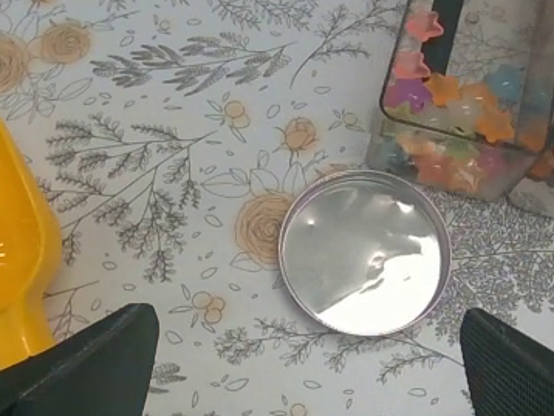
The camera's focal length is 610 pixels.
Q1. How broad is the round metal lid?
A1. The estimated width of the round metal lid is 88mm.

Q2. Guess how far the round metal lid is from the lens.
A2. The image puts the round metal lid at a depth of 317mm.

